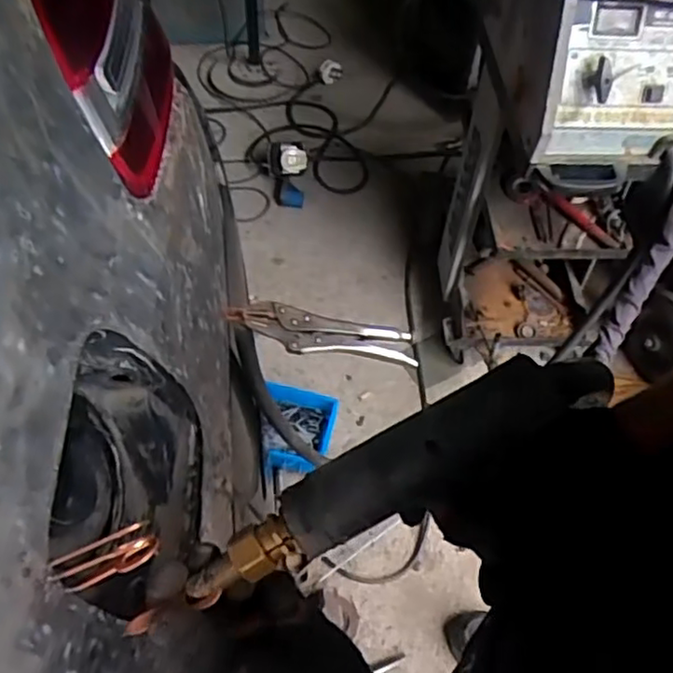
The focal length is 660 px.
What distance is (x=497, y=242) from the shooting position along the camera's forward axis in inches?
52.93

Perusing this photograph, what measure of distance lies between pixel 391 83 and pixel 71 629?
2.166 metres

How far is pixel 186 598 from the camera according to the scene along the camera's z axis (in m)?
0.359

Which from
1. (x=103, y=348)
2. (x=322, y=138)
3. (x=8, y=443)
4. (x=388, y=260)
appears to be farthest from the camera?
(x=322, y=138)

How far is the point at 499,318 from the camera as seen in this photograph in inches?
61.68

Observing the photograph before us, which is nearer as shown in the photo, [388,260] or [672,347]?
[672,347]

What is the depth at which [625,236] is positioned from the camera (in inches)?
53.52

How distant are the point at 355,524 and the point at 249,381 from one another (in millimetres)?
504

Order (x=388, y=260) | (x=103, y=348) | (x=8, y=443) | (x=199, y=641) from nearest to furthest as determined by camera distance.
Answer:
(x=199, y=641), (x=8, y=443), (x=103, y=348), (x=388, y=260)

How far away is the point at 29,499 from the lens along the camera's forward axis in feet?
1.211

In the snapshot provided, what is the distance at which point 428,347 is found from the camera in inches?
65.86

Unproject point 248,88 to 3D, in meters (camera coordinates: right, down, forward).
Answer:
(-0.300, -0.847, 2.255)

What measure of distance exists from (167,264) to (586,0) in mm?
782

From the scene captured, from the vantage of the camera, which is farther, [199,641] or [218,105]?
[218,105]

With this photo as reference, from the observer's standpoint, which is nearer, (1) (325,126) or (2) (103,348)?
(2) (103,348)

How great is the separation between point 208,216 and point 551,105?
24.31 inches

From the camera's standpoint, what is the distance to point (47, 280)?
44.7 centimetres

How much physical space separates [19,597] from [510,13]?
114.1 cm

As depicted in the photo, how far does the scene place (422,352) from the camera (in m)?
1.677

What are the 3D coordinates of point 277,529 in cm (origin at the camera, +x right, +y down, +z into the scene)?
(-3.2, 10.3, 35.3)

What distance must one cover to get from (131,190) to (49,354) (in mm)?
216

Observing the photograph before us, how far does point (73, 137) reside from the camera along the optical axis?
0.538 meters

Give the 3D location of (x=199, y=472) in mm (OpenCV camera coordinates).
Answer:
(-116, 114, 558)
